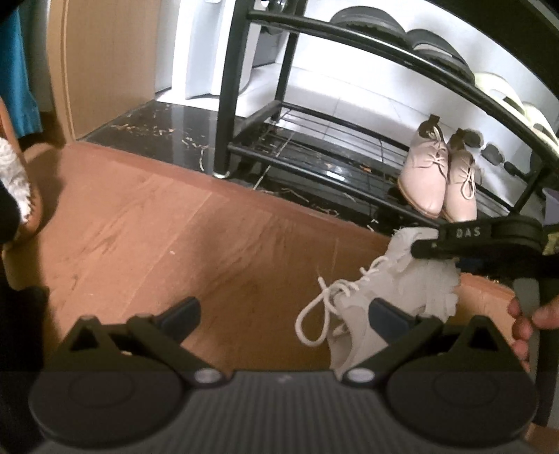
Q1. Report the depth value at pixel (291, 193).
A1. Roughly 40.5 centimeters.

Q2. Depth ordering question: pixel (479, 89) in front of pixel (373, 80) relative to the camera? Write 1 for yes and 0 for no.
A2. 1

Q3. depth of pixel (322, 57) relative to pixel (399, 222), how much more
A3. Roughly 91.0 centimeters.

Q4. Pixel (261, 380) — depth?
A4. Roughly 5.9 centimeters.

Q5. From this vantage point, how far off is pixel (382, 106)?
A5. Roughly 111.1 centimeters.

